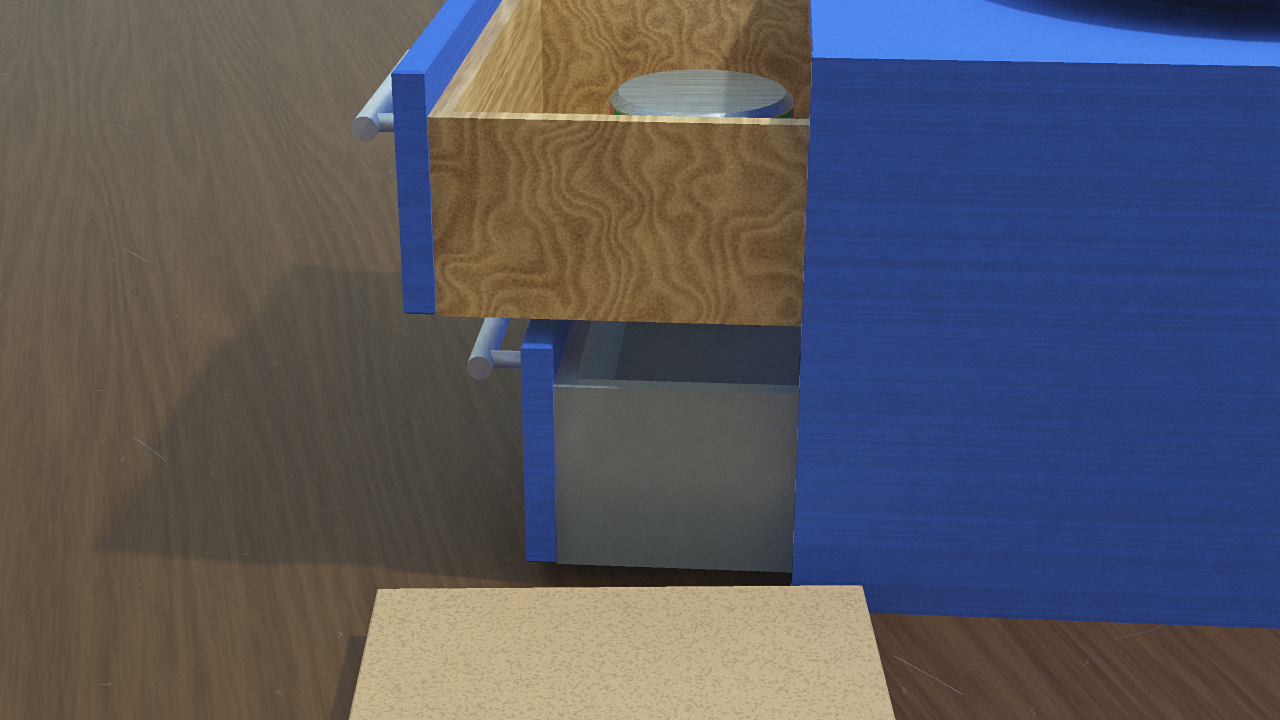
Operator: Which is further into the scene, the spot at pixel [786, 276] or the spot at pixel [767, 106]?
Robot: spot at pixel [767, 106]
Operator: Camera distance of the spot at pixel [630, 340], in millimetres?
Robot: 943
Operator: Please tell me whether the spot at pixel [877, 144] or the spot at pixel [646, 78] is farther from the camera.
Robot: spot at pixel [646, 78]
